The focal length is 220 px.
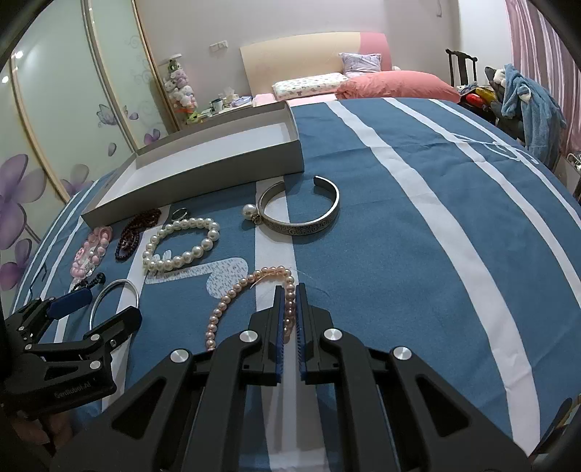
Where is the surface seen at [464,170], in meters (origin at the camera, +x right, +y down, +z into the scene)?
(0.191, -0.071, 0.182)

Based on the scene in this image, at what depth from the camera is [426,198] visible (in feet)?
0.536

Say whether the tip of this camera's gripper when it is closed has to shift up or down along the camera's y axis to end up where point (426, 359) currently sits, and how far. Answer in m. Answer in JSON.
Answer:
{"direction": "down", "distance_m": 0.027}

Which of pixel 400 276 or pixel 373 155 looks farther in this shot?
pixel 373 155

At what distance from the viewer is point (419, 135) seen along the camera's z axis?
0.811 feet

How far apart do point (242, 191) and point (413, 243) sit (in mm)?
160

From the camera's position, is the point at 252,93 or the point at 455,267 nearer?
the point at 455,267

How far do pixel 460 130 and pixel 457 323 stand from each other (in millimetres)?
324

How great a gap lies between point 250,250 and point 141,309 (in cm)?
10.1

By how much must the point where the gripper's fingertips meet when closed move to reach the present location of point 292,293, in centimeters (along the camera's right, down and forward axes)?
(0.0, -0.2, 0.1)

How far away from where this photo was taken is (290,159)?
205 millimetres

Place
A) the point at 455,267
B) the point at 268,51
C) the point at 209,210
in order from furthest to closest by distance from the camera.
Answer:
the point at 268,51
the point at 209,210
the point at 455,267

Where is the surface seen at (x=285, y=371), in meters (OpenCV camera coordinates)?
(-0.002, 0.070, 0.100)

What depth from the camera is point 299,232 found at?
16.2cm

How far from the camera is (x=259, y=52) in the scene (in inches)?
61.37

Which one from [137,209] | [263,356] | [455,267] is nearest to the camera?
[263,356]

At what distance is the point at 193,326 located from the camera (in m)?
0.126

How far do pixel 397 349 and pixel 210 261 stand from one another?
14.0 cm

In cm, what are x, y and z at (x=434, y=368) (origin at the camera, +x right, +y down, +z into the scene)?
(7.4, 6.8, 8.2)

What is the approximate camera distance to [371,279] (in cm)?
12.8

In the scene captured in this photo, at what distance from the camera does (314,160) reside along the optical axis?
0.231 meters

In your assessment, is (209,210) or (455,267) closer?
(455,267)

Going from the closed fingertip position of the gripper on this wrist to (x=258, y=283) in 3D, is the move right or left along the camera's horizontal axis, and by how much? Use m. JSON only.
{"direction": "left", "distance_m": 0.021}

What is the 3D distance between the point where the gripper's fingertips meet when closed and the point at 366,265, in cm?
5.0

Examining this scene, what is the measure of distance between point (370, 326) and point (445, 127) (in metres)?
0.339

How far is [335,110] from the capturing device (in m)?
0.356

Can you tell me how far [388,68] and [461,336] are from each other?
8.292ft
